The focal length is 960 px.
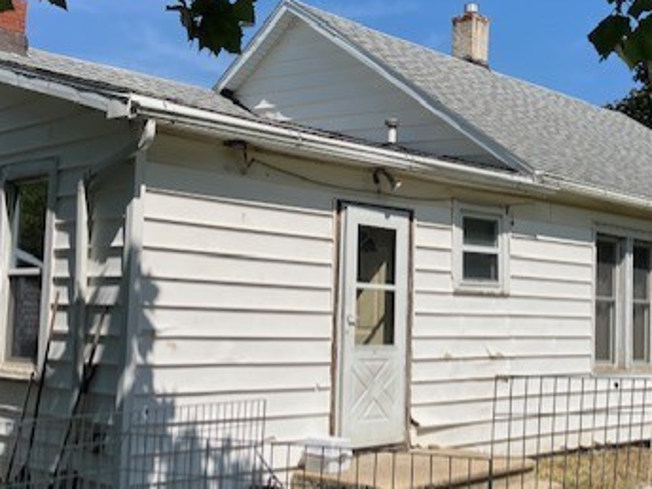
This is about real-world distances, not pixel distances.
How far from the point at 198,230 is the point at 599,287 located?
603 cm

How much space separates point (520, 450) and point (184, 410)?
3.57 metres

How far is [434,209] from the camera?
372 inches

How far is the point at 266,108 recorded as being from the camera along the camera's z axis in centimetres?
1411

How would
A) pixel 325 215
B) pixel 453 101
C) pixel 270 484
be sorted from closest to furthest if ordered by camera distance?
pixel 270 484
pixel 325 215
pixel 453 101

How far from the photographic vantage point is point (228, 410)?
770 cm

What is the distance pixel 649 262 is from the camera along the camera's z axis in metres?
12.4

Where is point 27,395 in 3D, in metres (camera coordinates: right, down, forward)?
(-2.46, 1.25, 8.26)

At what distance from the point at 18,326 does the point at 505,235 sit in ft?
16.0

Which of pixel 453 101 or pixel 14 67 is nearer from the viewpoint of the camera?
pixel 14 67

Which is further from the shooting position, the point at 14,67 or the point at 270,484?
the point at 14,67

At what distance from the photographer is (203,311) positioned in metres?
7.61

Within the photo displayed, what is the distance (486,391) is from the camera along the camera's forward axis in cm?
997

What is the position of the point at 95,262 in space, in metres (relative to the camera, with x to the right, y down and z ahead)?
(-1.79, 0.14, 7.75)

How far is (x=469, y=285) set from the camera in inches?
385

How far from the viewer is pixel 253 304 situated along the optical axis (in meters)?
7.94

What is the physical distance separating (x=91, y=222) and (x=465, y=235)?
384 cm

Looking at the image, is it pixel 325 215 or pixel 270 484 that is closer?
pixel 270 484

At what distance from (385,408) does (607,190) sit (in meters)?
3.97

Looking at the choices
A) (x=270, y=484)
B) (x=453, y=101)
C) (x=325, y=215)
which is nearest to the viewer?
(x=270, y=484)

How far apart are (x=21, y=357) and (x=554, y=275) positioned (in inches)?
223

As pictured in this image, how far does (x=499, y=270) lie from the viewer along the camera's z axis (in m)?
10.1

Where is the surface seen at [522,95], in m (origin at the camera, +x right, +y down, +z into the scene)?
(3.07, -2.33, 14.88)
